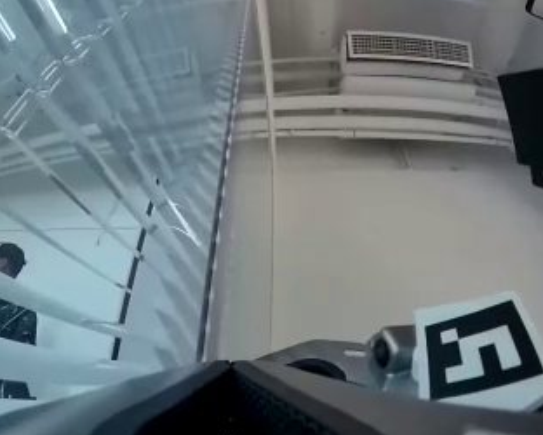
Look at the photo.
distance camera to pixel x=373, y=53 (m)	1.4
nearer of pixel x=293, y=228 and pixel x=204, y=254	pixel x=204, y=254
direct distance pixel x=293, y=228–pixel x=380, y=282 (m)	0.6
pixel x=422, y=357 or pixel x=380, y=282 in front	pixel x=422, y=357
